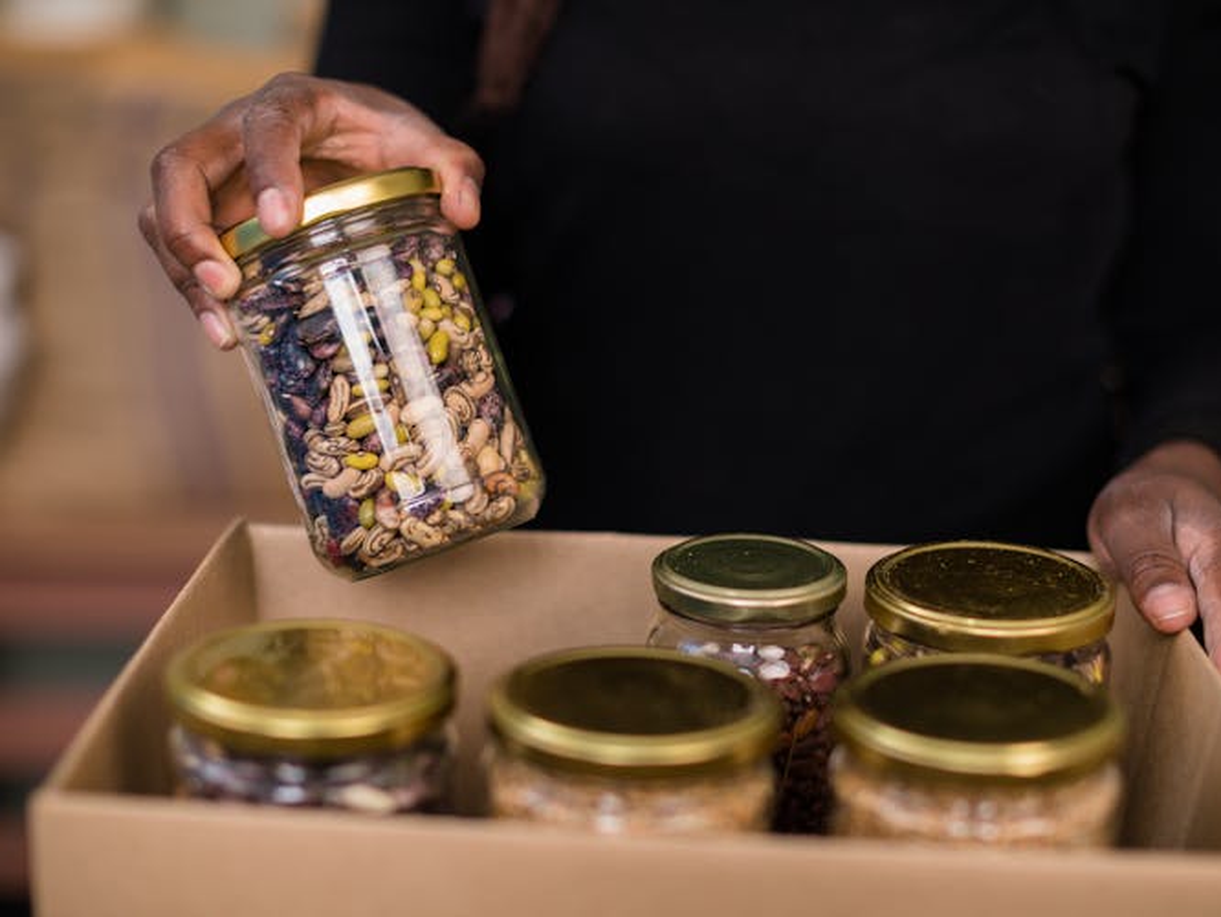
Given the gold metal lid at x=312, y=688 and the surface at x=543, y=140, the farther one from the lens is the surface at x=543, y=140.
Measured from the camera, the closer of the surface at x=728, y=375 and the dark green jar lid at x=979, y=719 is the dark green jar lid at x=979, y=719.
Relative to the camera, the glass jar at x=382, y=375 sits at a depth of 30 inches.
The range from the camera to the surface at x=635, y=705 is 27 inches.
The surface at x=440, y=486 is at a depth of 30 inches.
A straight line from the glass jar at x=382, y=375 to the gold metal lid at x=312, y=688 would be 5 inches long.
